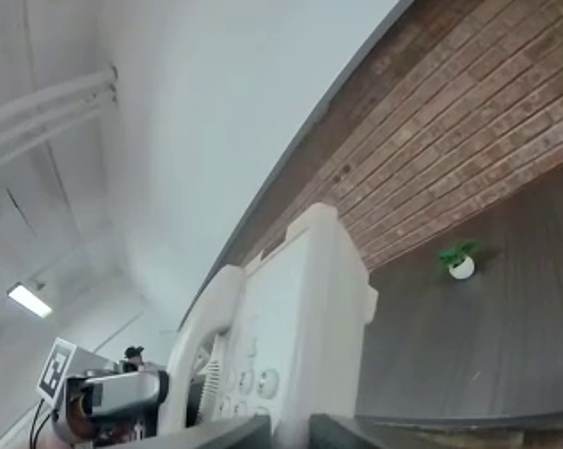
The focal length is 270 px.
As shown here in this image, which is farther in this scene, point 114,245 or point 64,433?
point 114,245

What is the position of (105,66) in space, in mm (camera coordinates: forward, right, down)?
(1658, -1214, -1166)

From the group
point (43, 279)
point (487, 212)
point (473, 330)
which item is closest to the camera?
point (473, 330)

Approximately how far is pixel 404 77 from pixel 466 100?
0.218 m

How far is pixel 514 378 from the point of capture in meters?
0.259

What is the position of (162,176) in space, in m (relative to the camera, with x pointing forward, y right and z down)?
(1.895, -0.852, -0.367)

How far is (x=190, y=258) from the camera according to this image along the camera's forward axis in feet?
7.505

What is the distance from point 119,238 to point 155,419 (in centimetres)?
400.7

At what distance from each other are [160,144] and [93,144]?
47.94 inches

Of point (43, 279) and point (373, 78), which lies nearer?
point (373, 78)

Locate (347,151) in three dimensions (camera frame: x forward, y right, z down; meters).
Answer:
(1.122, 0.270, -0.310)

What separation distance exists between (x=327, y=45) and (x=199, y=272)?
6.548 feet

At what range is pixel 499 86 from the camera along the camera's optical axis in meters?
0.669

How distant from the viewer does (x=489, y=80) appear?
684 millimetres

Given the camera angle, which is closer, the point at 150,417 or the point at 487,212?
the point at 150,417

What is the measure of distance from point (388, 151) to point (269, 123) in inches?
19.25

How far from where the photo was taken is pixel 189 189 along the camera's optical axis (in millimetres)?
1750

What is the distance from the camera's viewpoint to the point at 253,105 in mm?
1129

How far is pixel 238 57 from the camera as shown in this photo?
1.052 meters

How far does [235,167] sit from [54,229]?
8.986 feet

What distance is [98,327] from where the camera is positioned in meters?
4.000

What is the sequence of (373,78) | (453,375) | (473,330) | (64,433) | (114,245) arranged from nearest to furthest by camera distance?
(64,433)
(453,375)
(473,330)
(373,78)
(114,245)

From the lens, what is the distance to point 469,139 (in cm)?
79.8
